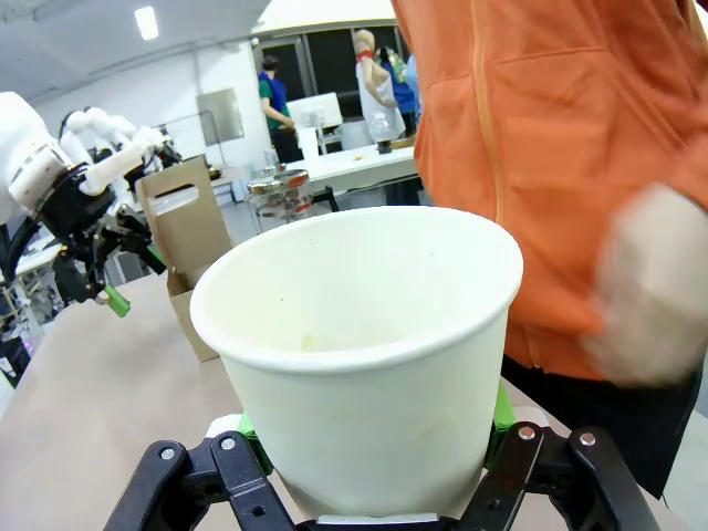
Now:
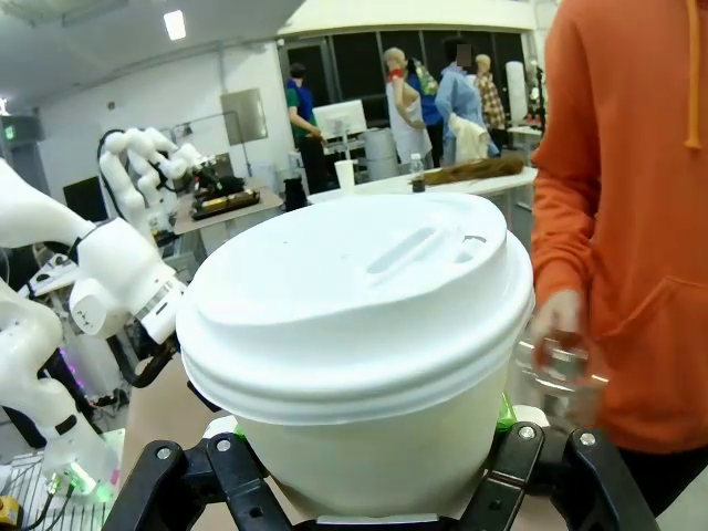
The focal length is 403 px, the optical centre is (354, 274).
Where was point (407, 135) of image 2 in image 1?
[380, 117]
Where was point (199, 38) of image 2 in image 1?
[173, 38]
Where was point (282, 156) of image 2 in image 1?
[259, 154]
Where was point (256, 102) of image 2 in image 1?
[231, 101]
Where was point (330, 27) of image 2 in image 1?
[303, 24]
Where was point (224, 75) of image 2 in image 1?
[199, 76]
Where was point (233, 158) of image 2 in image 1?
[210, 159]
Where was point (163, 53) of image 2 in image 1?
[138, 55]
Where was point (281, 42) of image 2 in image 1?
[255, 41]
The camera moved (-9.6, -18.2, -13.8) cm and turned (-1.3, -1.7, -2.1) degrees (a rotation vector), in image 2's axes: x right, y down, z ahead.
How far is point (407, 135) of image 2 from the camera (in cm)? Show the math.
Match in image 1: (380, 117)
Lens distortion: too large to triangulate
Estimated depth ≈ 308.3 cm
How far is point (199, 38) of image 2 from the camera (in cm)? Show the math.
Match in image 1: (173, 38)
Lens distortion: too large to triangulate
Estimated depth ≈ 458.8 cm
